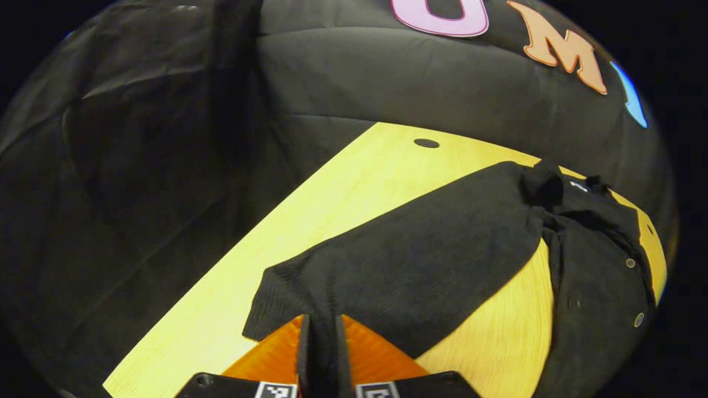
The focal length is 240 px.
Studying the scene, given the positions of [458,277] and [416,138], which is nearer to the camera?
[458,277]

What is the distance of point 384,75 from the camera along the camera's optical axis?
552 mm

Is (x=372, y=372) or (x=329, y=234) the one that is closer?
(x=372, y=372)

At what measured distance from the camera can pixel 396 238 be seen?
0.660ft

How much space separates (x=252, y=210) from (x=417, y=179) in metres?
0.526

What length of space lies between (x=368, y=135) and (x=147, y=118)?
45.0 centimetres

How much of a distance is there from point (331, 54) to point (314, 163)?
407mm

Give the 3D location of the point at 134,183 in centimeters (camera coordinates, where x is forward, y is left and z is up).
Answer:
(27.5, 38.3, 4.6)

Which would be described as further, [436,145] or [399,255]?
[436,145]

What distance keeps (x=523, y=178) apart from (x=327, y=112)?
1.807 feet

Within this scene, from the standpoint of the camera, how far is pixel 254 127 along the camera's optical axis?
0.654 meters

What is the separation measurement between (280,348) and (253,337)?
5.1 cm

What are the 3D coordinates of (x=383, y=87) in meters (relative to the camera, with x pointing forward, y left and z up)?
(0.572, -0.090, 0.347)

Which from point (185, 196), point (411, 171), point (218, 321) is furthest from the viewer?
point (185, 196)

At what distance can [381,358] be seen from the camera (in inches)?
3.12

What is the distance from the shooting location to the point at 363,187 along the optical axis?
0.286 metres

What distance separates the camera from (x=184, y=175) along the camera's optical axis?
39.6 centimetres

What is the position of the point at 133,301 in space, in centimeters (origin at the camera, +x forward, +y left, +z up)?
(25.5, 42.5, -21.6)

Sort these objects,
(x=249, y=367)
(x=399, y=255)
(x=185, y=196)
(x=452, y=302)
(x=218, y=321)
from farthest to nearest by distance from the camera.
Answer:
(x=185, y=196), (x=399, y=255), (x=452, y=302), (x=218, y=321), (x=249, y=367)

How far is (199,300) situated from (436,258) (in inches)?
7.76

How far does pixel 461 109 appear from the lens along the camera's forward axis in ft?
1.776

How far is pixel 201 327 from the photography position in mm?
115

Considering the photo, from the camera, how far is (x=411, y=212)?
0.765 ft
